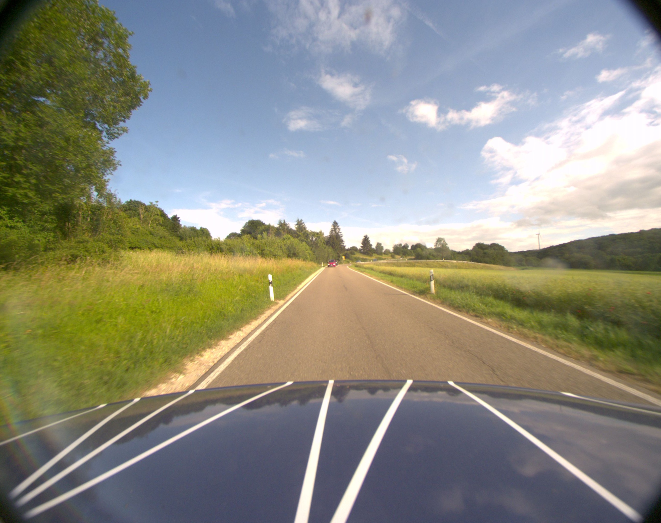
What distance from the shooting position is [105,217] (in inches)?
505

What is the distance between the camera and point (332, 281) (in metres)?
18.7

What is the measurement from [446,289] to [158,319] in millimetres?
10934

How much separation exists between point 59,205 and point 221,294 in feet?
18.2

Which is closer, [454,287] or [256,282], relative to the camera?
[454,287]

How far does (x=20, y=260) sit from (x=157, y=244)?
36.6 metres

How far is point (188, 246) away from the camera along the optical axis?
20.8 meters

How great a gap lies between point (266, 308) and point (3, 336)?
5460 mm

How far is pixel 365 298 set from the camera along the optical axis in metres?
9.84

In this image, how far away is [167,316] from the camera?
5446 mm

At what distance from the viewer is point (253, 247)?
2306 centimetres

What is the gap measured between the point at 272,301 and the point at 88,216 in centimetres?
1189

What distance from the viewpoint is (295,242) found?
35.6 meters

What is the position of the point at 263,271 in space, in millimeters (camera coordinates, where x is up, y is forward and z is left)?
(-454, 14421, 4247)

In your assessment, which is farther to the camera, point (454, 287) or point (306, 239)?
point (306, 239)

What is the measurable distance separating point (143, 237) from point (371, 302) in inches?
1726

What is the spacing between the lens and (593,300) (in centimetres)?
530

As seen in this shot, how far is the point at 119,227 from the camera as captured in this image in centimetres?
1325

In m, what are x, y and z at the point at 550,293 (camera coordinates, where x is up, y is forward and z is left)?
(-0.80, 6.36, -6.00)

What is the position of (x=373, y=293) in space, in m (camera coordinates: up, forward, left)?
(-1.43, 11.50, -2.06)

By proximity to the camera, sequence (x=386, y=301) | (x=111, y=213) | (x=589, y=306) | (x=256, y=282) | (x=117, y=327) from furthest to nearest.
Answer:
(x=111, y=213) → (x=256, y=282) → (x=386, y=301) → (x=589, y=306) → (x=117, y=327)

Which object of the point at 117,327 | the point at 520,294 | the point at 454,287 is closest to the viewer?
the point at 117,327

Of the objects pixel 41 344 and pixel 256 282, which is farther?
pixel 256 282
